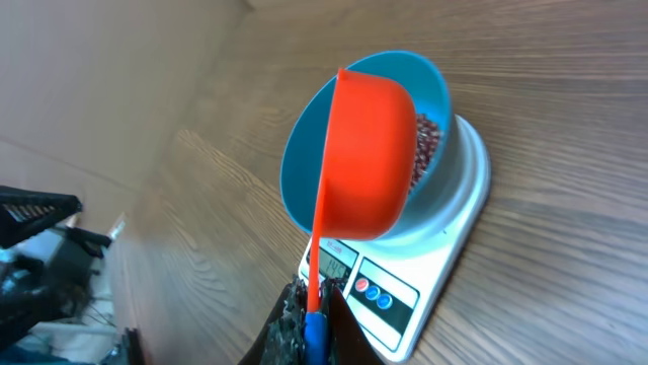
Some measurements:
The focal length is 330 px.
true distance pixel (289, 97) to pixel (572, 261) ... 46.8 centimetres
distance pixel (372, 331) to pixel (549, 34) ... 31.4 centimetres
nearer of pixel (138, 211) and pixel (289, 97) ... pixel (289, 97)
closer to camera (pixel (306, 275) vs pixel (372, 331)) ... pixel (372, 331)
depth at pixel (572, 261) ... 22.4 centimetres
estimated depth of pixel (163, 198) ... 79.1 centimetres
